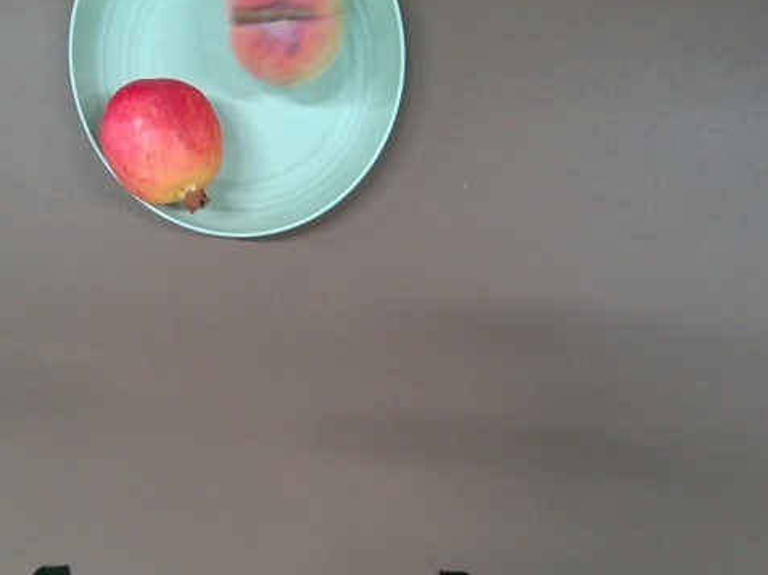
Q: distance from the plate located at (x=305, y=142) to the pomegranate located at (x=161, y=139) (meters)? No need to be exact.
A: 0.11 m
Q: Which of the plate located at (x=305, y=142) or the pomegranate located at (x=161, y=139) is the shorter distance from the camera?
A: the pomegranate
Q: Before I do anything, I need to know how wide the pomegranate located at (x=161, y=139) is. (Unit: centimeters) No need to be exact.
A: 8 cm
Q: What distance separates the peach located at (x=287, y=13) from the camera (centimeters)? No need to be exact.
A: 37 cm
